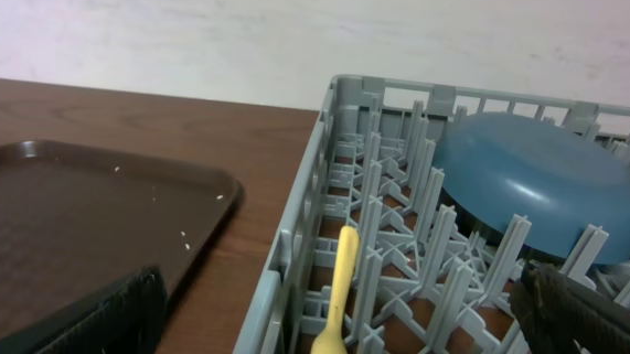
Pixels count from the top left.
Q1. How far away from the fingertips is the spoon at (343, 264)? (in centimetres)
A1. 19.4 centimeters

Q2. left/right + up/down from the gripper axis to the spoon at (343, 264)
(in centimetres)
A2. right by 0.7 centimeters, down by 12.0 centimeters

